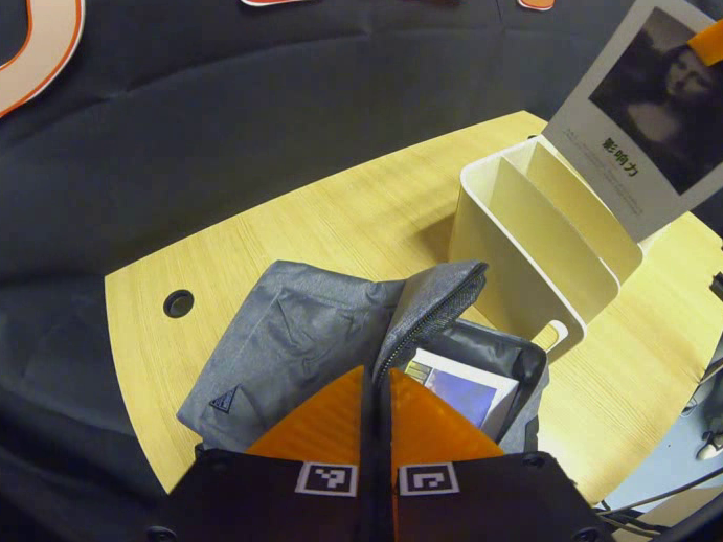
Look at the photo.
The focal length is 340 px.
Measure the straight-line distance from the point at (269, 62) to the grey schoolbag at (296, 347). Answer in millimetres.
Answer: 421 mm.
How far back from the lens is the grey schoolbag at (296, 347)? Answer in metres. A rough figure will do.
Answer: 0.40 m.
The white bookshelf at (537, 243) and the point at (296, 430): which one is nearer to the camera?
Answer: The point at (296, 430).
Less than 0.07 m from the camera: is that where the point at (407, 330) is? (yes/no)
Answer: No.
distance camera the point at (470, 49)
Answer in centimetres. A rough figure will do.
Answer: 48 cm.
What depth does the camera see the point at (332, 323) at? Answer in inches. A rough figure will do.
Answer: 16 in.
